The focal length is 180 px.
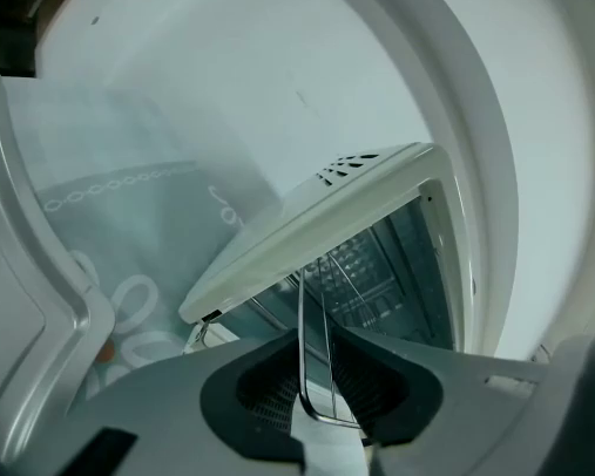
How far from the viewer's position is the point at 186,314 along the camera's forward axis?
0.454 feet

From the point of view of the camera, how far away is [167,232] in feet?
0.658

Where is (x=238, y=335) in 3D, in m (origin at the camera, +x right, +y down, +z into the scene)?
(-0.064, 0.103, 0.173)

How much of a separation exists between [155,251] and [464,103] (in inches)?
29.29

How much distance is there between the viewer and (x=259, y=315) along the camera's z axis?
22.1 cm

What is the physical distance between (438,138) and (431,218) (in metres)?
0.499

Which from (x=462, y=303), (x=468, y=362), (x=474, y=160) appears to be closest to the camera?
(x=468, y=362)

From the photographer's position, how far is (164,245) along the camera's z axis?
0.188m

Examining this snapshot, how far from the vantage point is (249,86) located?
0.364 meters

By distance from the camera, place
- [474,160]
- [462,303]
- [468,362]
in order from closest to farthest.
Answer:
[468,362] < [462,303] < [474,160]

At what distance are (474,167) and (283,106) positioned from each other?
62.1 cm

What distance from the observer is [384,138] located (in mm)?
397

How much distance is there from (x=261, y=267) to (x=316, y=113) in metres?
0.431

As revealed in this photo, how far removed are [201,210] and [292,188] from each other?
0.793ft

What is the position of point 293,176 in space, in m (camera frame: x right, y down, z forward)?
(-0.011, -0.159, 0.445)

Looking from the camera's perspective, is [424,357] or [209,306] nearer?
[424,357]

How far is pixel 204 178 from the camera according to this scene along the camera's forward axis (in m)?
0.346

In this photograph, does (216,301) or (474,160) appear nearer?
(216,301)

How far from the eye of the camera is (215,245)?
0.885 feet

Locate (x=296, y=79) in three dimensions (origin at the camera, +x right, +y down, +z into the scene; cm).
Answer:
(-1.4, -39.5, 35.5)

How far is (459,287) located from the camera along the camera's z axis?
0.378 feet

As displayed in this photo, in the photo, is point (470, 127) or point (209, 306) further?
point (470, 127)
